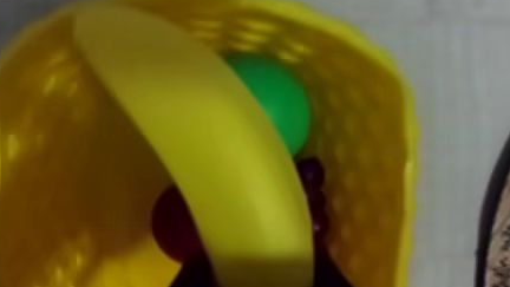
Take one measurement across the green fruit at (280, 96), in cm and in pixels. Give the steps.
True size ≈ 5.2 cm
Endpoints: (252, 55), (307, 135)
Size in pixels = √((307 - 252)² + (135 - 55)²) = 97 px
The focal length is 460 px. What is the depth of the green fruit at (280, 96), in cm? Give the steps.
Depth = focal length · true size / size in pixels = 460 · 5.2 / 97 = 24.7 cm
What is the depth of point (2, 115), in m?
0.17
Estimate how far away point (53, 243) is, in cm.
20.9
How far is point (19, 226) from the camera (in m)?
0.18
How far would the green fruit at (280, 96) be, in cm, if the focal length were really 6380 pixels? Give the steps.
Depth = focal length · true size / size in pixels = 6380 · 5.2 / 97 = 342.0 cm
